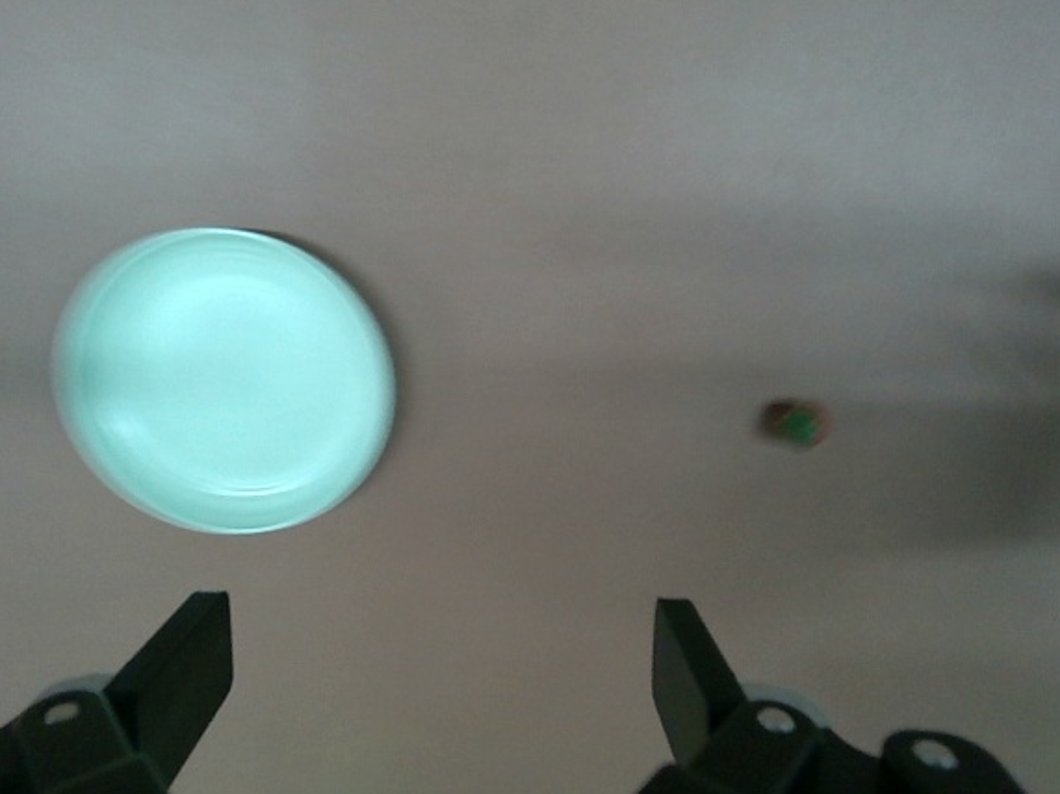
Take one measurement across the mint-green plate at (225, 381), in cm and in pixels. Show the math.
Actual span ≈ 19.6 cm
Edge pixels: (224, 229), (224, 531)
Apparent span = 531 - 229 = 302 px
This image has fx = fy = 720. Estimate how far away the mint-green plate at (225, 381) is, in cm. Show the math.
Distance from the camera = focal length · actual span / apparent span = 720 · 19.6 / 302 = 46.7 cm
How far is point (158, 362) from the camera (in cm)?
46.0
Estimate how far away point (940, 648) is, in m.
0.552
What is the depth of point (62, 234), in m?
0.441
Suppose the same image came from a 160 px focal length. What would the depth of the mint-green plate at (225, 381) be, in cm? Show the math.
Distance from the camera = focal length · actual span / apparent span = 160 · 19.6 / 302 = 10.4 cm
